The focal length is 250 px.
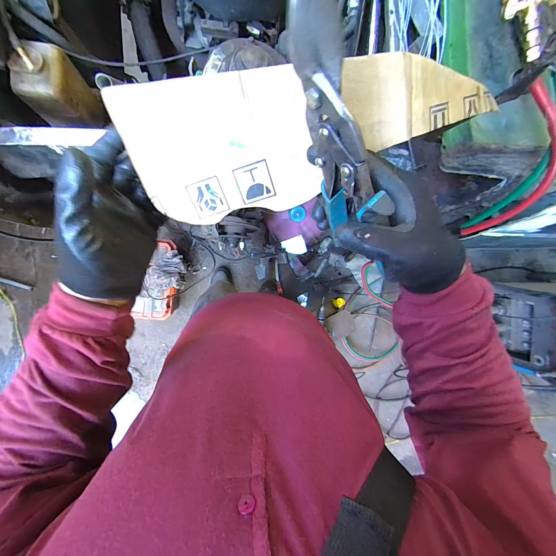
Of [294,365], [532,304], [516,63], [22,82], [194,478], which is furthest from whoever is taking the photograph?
[532,304]

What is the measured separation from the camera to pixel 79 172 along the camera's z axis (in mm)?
187

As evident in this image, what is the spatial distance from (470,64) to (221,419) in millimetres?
579

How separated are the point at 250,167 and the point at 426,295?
21.8 centimetres

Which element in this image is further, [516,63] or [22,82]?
[22,82]

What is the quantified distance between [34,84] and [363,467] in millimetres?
704

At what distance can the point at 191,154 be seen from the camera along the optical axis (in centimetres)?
23.2

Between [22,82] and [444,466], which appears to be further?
[22,82]

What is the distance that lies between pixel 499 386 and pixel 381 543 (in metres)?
0.208

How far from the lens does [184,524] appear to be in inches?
6.09

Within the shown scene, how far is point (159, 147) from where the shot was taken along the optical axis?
0.228m

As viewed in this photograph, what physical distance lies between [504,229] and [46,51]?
895 mm

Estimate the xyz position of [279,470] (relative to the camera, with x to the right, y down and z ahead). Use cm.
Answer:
(0.1, 14.9, 19.2)

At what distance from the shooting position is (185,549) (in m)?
0.145

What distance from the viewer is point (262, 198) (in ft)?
0.830

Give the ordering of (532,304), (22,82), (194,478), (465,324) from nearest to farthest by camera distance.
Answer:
(194,478)
(465,324)
(22,82)
(532,304)

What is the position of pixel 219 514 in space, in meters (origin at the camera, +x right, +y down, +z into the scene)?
(-0.038, 0.152, 0.160)

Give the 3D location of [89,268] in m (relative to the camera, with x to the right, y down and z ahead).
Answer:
(-0.173, -0.009, 0.228)

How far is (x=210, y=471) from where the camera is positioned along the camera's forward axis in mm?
182

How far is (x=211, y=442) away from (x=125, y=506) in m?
0.063

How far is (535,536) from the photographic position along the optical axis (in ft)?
0.608

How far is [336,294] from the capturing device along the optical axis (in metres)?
1.457

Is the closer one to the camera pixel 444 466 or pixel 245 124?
pixel 245 124
